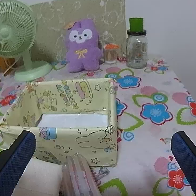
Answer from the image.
the purple plush near (82,47) breadth: 12.5 cm.
sensor-to-purple plush near (82,47) distance: 60.1 cm.
